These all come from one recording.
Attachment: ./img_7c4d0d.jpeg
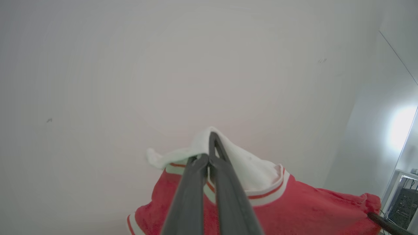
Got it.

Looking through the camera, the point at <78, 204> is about 275 millimetres away.
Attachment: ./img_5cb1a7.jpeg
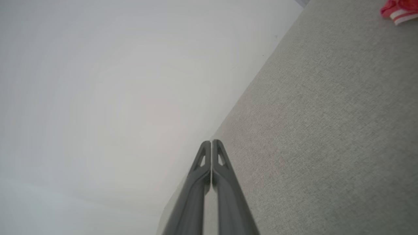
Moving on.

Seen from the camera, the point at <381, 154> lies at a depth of 126 millimetres.
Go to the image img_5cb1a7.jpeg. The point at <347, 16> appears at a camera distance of 219 millimetres.
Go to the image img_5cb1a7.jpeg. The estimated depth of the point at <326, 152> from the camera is 165 millimetres.
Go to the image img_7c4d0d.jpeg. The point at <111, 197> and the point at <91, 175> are 55 millimetres apart.
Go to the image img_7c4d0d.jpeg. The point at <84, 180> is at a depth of 277 millimetres.
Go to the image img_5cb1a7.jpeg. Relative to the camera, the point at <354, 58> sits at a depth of 179 millimetres.
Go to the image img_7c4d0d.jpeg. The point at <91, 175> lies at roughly 281 millimetres from the camera.
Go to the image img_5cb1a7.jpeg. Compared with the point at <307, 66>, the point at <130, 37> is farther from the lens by 201 millimetres.
